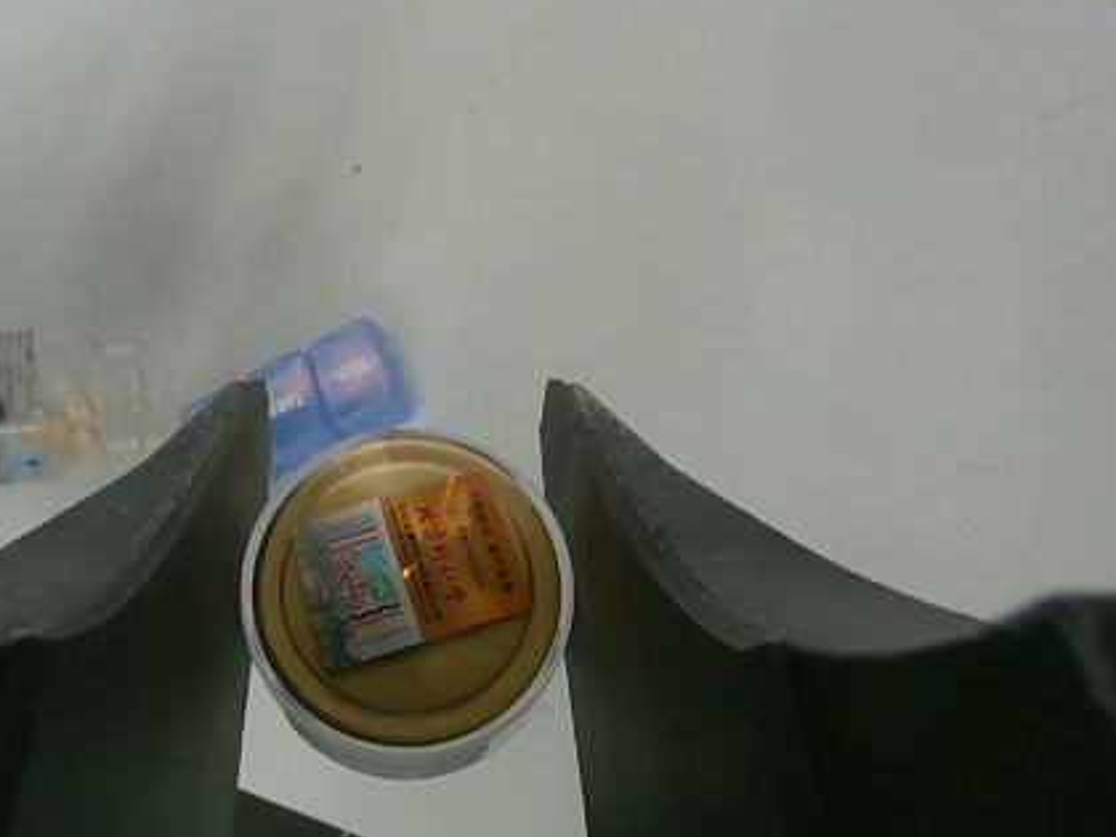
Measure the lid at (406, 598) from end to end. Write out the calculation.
Real size ≈ 3.5 cm
Opposite edges: (406, 434), (406, 745)
Apparent size = 745 − 434 = 311 px
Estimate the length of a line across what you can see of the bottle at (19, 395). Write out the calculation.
Real size ≈ 4.4 cm
Opposite edges: (13, 334), (29, 477)
Apparent size = √((29 − 13)² + (477 − 334)²) = 144 px
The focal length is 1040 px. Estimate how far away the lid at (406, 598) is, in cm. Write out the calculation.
Distance = focal length × real size / apparent size = 1040 × 3.5 / 311 = 11.7 cm
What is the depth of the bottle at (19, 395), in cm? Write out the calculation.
Distance = focal length × real size / apparent size = 1040 × 4.4 / 144 = 31.8 cm
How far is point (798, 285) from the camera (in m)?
0.37
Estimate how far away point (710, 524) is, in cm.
9.2
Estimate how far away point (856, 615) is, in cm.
6.9
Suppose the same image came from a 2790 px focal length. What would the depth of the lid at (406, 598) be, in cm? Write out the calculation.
Distance = focal length × real size / apparent size = 2790 × 3.5 / 311 = 31.4 cm
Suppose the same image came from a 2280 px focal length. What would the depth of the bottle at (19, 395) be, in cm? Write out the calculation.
Distance = focal length × real size / apparent size = 2280 × 4.4 / 144 = 69.7 cm
